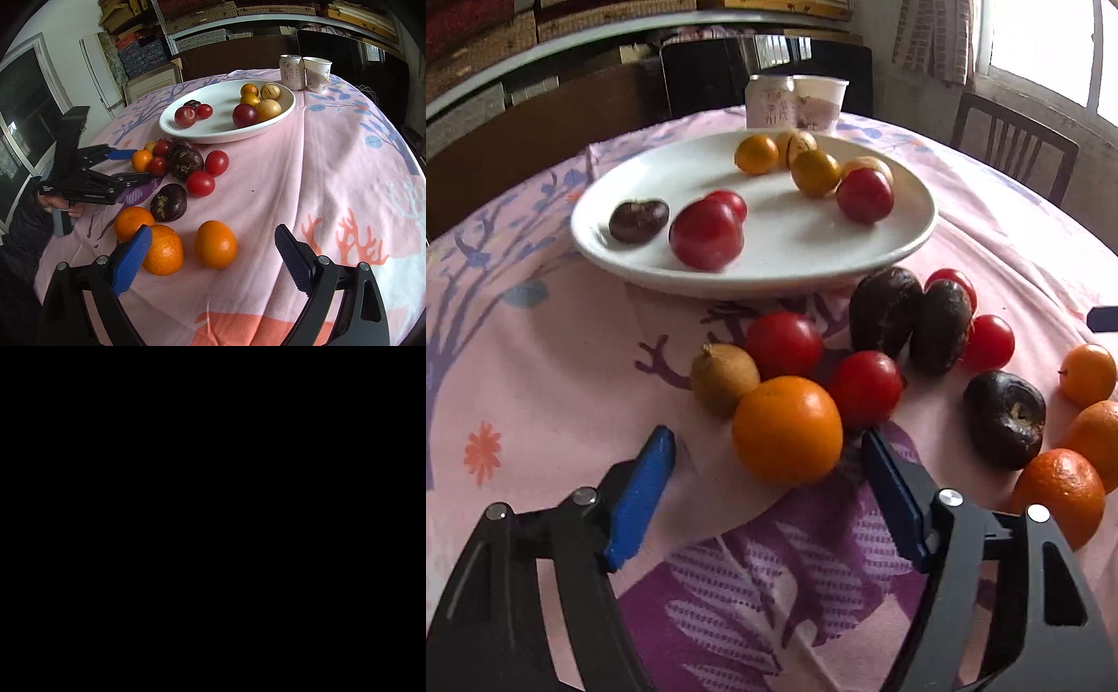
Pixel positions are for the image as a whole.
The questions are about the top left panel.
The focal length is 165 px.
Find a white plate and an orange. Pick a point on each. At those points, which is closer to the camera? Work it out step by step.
White plate: at (220, 133), depth ≈ 19.7 cm
Orange: at (216, 244), depth ≈ 11.3 cm
Comparison: 11.3 < 19.7
Answer: orange
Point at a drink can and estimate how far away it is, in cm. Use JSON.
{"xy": [291, 72], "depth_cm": 29.5}
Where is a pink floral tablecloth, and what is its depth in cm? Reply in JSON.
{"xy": [332, 164], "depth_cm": 16.0}
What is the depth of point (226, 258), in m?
0.113
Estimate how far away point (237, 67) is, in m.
0.949
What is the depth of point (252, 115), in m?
0.213
